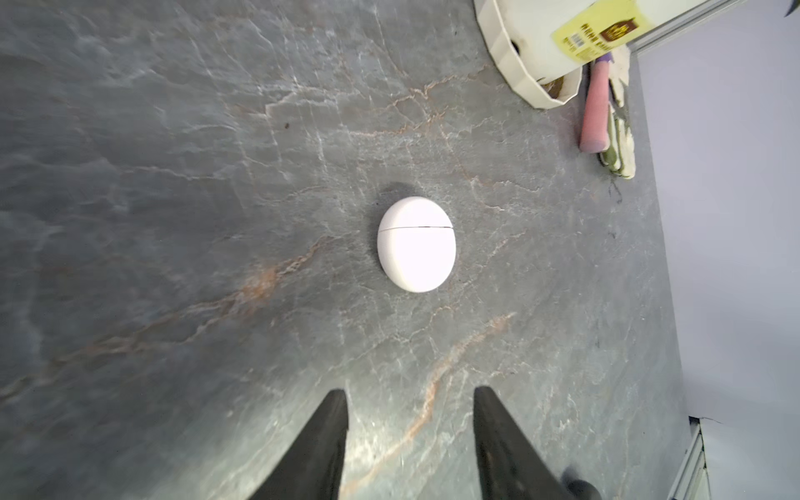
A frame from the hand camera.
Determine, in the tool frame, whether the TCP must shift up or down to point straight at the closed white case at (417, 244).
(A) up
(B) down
A
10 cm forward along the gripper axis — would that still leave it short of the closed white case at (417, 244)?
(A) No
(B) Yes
A
